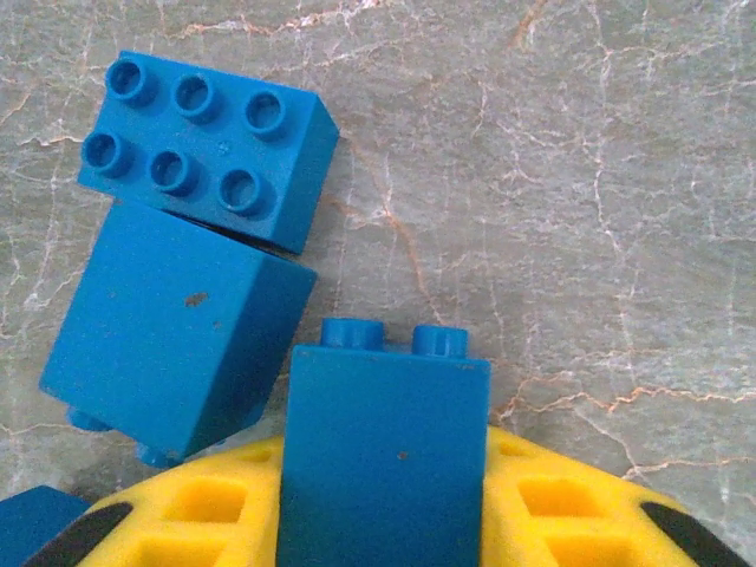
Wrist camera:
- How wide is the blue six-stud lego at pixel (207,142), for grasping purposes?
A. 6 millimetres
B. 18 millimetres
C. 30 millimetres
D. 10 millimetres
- C
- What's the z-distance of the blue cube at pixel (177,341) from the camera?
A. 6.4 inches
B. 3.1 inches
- B
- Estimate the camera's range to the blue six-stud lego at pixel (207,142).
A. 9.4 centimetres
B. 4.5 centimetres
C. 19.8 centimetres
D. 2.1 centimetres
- A
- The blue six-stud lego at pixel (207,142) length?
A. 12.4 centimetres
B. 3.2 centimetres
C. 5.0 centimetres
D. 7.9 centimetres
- C
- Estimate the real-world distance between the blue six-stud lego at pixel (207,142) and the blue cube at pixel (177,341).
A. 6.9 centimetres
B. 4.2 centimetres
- B
